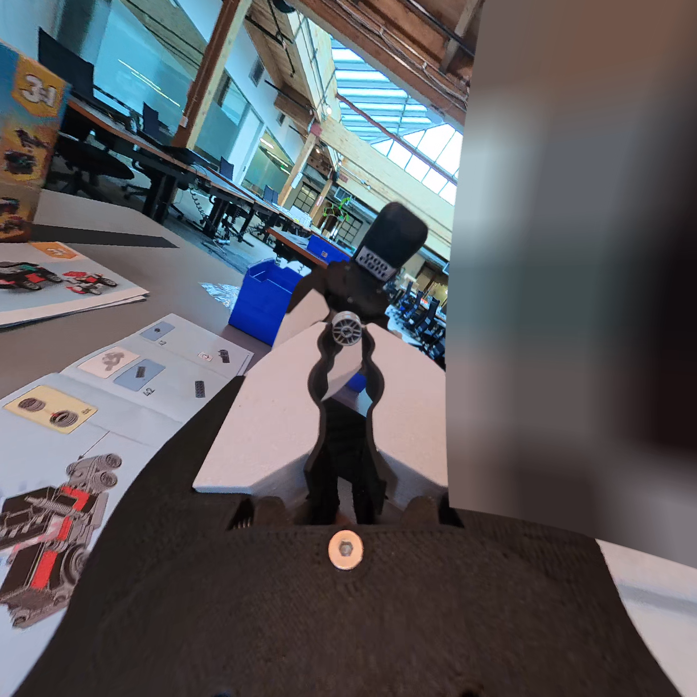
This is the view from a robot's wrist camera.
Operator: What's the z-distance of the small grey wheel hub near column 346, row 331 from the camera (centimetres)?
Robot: about 13.8 cm
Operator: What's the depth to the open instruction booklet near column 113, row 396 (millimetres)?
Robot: about 246 mm
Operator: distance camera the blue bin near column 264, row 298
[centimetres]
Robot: about 46.5 cm
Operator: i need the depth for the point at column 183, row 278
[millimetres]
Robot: about 548 mm
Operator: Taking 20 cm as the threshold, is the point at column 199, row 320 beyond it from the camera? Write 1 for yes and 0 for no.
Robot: 1
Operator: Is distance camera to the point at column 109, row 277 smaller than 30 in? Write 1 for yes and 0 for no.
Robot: 1
